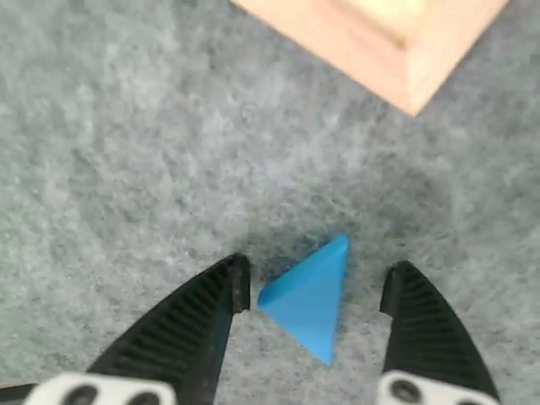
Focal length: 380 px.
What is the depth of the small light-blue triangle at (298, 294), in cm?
12.5
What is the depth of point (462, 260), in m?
0.120
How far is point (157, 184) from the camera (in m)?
0.113
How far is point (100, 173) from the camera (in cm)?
11.2
